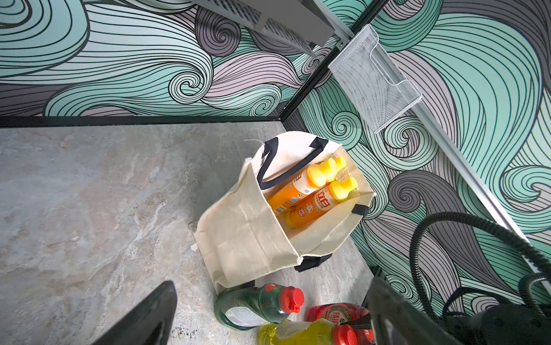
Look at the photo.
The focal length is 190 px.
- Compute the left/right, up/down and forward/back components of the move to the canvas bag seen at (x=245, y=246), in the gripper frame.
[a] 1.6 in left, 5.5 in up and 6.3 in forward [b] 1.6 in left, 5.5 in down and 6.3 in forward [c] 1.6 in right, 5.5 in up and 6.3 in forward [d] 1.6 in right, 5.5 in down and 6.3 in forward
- [b]
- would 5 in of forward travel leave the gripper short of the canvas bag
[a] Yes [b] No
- [a]
